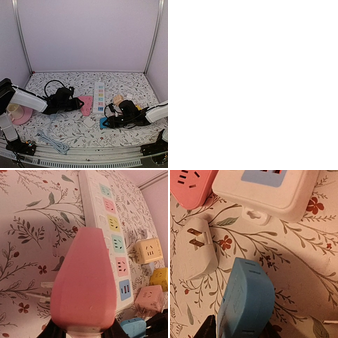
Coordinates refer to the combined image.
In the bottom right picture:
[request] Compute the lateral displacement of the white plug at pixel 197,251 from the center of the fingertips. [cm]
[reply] 3.9 centimetres to the left.
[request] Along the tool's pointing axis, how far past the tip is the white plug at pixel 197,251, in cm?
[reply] 6.3 centimetres along the approach axis.
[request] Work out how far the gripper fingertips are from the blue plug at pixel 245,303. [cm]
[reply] roughly 4.3 centimetres
